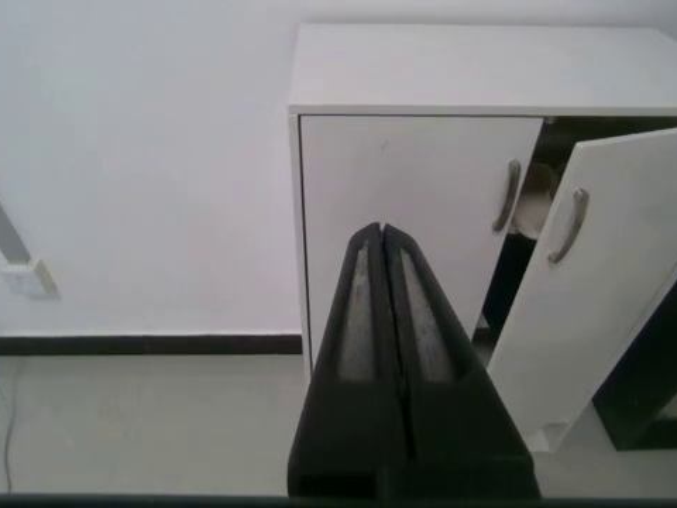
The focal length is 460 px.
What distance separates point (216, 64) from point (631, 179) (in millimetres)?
528

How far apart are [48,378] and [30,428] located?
110 mm

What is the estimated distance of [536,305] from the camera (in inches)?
22.37

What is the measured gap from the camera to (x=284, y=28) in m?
0.609

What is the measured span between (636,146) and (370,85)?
25.6cm

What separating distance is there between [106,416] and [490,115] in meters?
0.937

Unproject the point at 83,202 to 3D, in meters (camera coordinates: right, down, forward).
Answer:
(-0.428, -0.087, 0.779)

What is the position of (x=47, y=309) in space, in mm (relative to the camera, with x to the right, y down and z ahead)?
(-604, 116, 958)

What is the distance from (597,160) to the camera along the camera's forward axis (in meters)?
0.426

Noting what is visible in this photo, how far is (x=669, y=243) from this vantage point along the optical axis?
53.1 cm

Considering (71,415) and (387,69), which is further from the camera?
(71,415)

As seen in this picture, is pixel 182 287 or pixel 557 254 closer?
pixel 557 254

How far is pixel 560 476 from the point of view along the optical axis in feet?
2.897

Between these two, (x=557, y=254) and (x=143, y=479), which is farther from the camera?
(x=143, y=479)

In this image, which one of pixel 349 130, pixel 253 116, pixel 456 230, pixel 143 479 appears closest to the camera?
pixel 349 130

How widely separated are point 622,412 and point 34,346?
1236mm

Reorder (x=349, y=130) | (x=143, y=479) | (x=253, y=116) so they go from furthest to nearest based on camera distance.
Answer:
(x=143, y=479), (x=253, y=116), (x=349, y=130)

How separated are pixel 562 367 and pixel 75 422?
0.928 m

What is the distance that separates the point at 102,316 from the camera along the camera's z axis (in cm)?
97.6

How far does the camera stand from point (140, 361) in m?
1.039

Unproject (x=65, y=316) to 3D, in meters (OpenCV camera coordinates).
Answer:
(-0.574, 0.132, 0.973)

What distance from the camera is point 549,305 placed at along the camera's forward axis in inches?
22.58

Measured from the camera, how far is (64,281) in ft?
2.963
